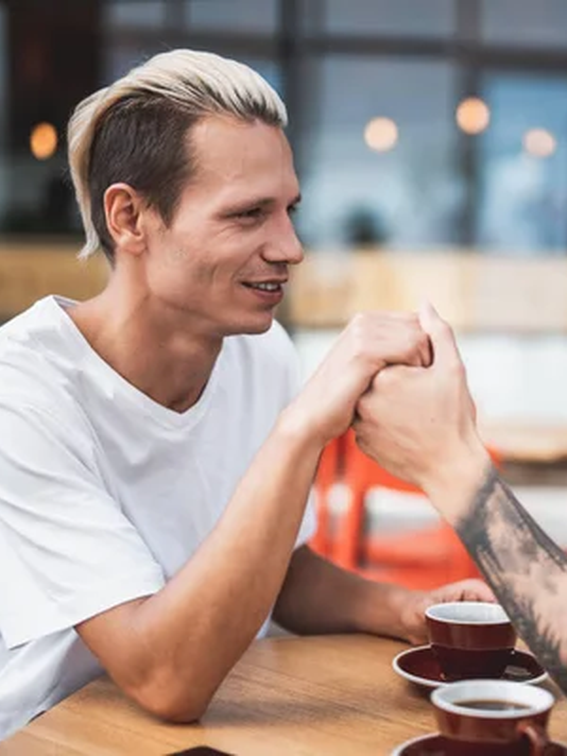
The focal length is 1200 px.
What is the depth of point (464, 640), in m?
1.386
